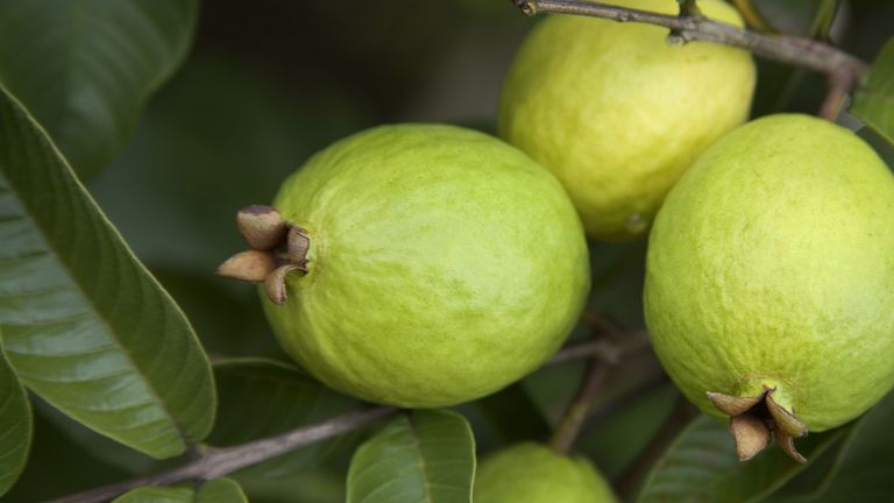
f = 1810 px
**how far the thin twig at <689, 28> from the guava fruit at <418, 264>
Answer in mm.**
about 84 mm

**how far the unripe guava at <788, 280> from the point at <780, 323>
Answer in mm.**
about 9 mm

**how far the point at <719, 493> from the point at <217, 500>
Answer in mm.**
about 121 mm

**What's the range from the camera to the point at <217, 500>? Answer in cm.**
about 40.3 cm

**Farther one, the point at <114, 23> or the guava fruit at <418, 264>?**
the point at <114, 23>

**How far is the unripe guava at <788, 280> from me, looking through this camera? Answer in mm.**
about 377 mm

